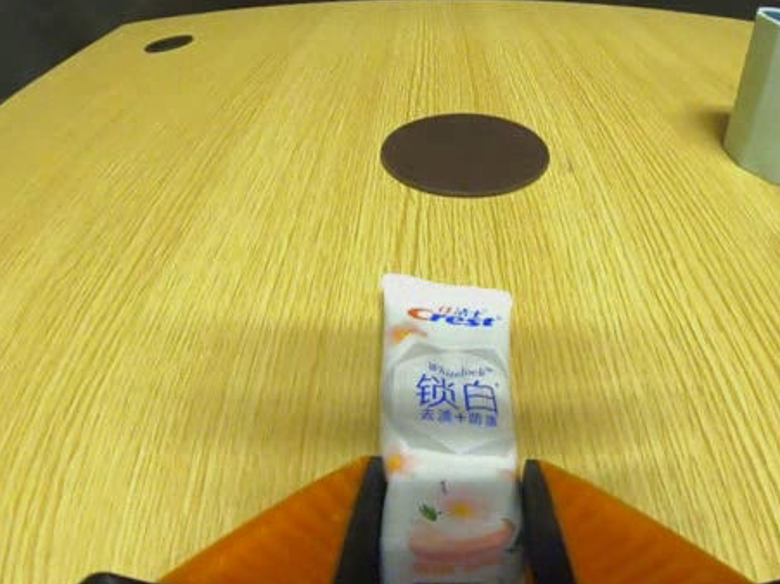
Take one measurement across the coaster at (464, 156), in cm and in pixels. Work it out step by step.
Physical size ≈ 5.8 cm
Opposite edges: (379, 155), (549, 155)
Apparent size = 549 - 379 = 170 px
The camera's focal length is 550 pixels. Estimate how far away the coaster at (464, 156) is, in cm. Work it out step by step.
Depth = focal length · physical size / apparent size = 550 · 5.8 / 170 = 18.8 cm
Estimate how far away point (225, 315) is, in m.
0.133
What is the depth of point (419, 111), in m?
0.209
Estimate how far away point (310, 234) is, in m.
0.155
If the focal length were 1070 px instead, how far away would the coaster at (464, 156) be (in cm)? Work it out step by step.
Depth = focal length · physical size / apparent size = 1070 · 5.8 / 170 = 36.5 cm
